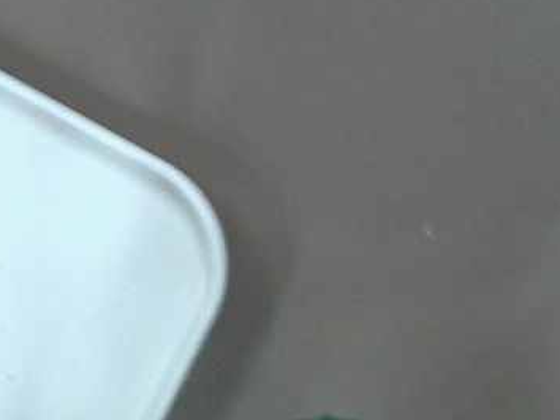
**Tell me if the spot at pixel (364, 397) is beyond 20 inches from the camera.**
No

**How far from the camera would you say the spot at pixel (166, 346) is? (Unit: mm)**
Estimated at 248 millimeters.

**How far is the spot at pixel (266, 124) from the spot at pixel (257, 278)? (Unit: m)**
Just about 0.051 meters.

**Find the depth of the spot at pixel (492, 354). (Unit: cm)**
Around 23.2 centimeters.

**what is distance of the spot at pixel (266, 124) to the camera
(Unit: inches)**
It's 9.0 inches away.

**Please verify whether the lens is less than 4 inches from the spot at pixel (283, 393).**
No

